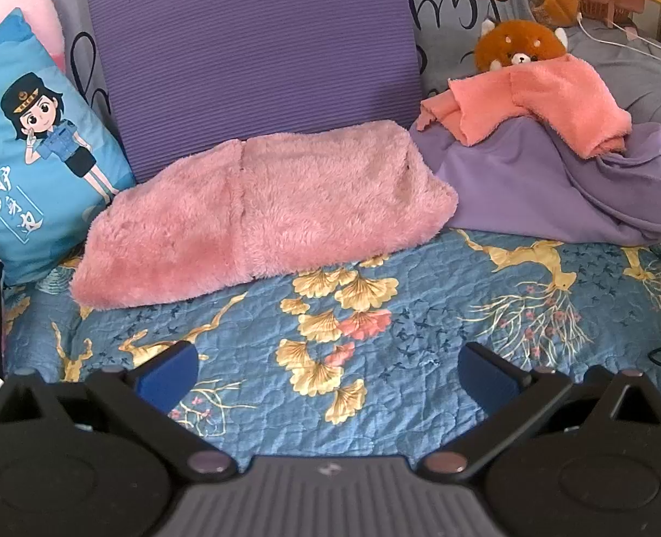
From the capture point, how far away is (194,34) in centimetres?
51.3

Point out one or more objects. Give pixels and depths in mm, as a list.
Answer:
- crumpled sheet (560, 184): 453 mm
- plush animal (518, 44): 467 mm
- printed cushion (13, 146): 449 mm
- folded fluffy towel (262, 211): 435 mm
- quilt (398, 337): 381 mm
- ribbed mat (252, 21): 513 mm

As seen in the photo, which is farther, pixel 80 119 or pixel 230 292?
pixel 80 119

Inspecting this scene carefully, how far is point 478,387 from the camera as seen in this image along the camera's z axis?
12.0 cm

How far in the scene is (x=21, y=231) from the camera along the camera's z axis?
477 mm

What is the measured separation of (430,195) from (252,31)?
1.206 feet

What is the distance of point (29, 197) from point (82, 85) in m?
0.236

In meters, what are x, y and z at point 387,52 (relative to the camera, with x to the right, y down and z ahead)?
(0.090, -0.335, 0.559)

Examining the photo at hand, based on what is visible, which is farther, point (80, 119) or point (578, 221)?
point (80, 119)

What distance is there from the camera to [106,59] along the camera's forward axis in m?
0.511

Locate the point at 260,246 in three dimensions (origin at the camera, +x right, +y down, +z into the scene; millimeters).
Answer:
(-73, -23, 414)

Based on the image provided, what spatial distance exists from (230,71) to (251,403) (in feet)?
1.554

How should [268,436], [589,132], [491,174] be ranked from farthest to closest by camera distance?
[491,174], [589,132], [268,436]

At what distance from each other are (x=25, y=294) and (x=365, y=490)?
664 mm

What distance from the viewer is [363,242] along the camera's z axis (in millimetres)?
421

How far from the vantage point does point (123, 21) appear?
483 millimetres

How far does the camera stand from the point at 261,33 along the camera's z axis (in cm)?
52.5

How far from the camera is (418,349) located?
1.211 feet
